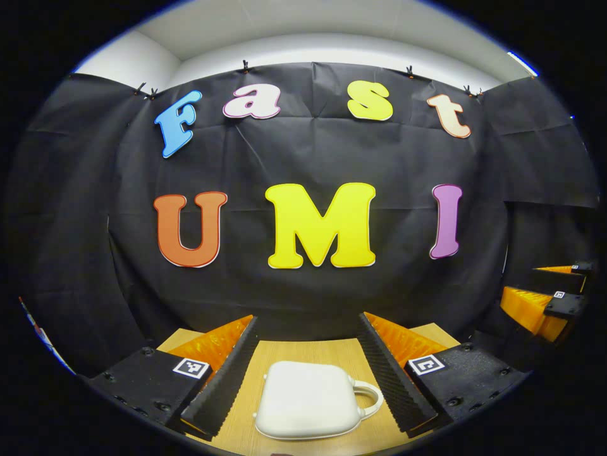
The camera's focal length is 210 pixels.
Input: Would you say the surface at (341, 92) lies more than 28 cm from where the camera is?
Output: yes
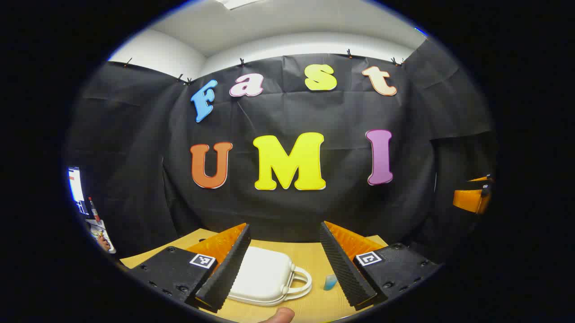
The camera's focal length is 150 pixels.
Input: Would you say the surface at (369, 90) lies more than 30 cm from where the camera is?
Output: yes
